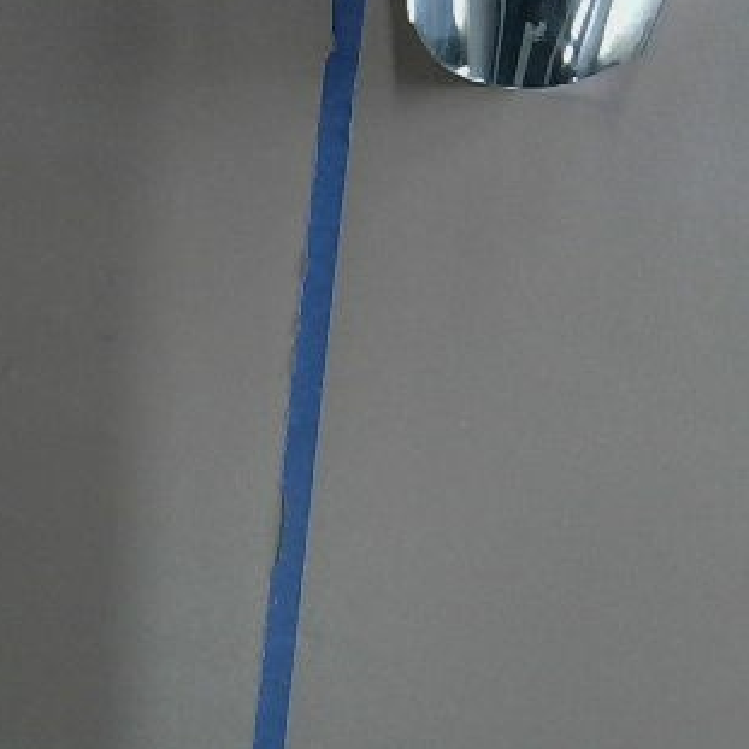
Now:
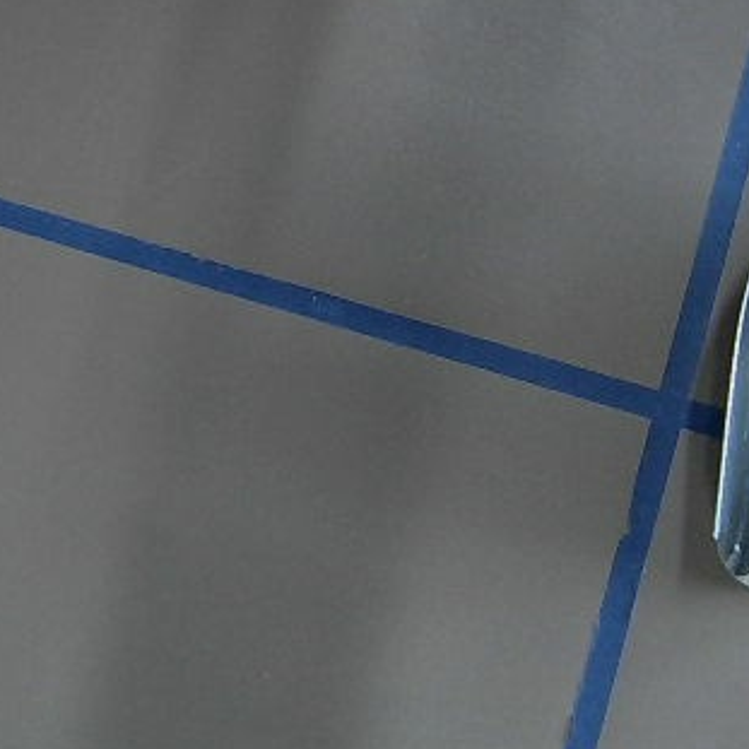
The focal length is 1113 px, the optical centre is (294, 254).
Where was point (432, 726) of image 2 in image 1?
[162, 292]
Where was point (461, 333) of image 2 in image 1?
out of view
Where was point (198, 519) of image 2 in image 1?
out of view
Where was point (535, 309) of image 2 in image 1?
out of view
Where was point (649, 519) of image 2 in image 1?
[353, 31]
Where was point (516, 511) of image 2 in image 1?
[211, 52]
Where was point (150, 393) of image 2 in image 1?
out of view
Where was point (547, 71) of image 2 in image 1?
out of view
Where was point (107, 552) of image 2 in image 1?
out of view
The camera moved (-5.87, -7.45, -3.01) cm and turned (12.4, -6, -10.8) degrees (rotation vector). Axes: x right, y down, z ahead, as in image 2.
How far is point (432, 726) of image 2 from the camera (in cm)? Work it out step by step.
Match in image 1: (162, 292)
Lens distortion: small
Corrected for the turn = (162, 292) rotated by (-12.4, 6, 10.8) degrees = (249, 521)
Parallax in y = 521 - 726 = -205 px
Pixels from centre = 521 - 254 = 267 px
Depth = (focal length * move down - pixels from centre * move ahead) / parallax = (1113 * (-7.45) - 267 * (-3.01)) / (-205) = (-8291.85 - (-803.67)) / (-205) = -7488.18 / (-205) = 36.5 cm
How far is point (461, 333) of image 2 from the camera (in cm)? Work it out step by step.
Match in image 1: out of view, so can't triangulate
Depth ~ 38.4 cm
